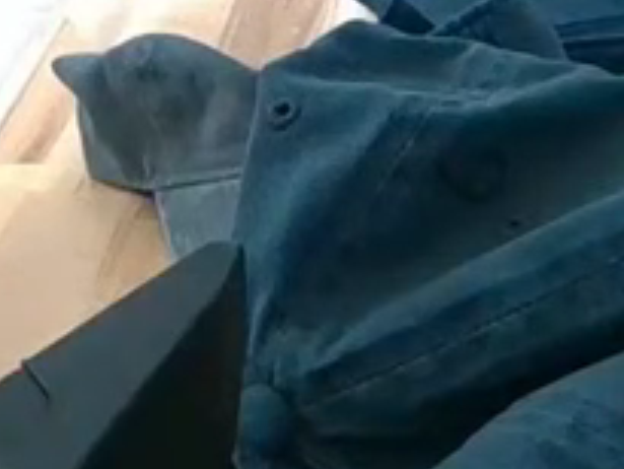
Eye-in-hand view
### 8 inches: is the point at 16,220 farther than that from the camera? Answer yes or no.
yes

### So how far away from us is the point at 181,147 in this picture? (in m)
0.401 meters

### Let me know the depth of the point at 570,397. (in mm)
198 millimeters

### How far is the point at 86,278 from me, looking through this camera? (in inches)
15.1 inches

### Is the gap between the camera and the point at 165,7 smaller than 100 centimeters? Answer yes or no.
yes

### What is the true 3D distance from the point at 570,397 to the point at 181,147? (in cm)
23.8 centimeters

